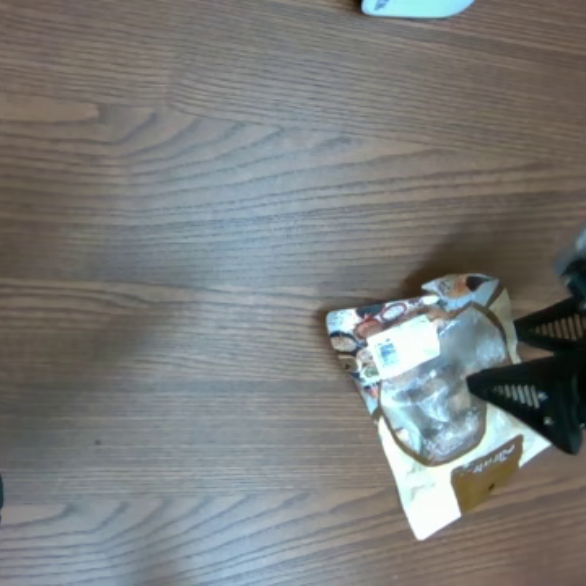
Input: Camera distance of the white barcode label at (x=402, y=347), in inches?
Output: The range from the camera to the white barcode label at (x=402, y=347) is 15.7in.
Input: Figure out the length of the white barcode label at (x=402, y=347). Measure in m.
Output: The span of the white barcode label at (x=402, y=347) along its longest direction is 0.052m.
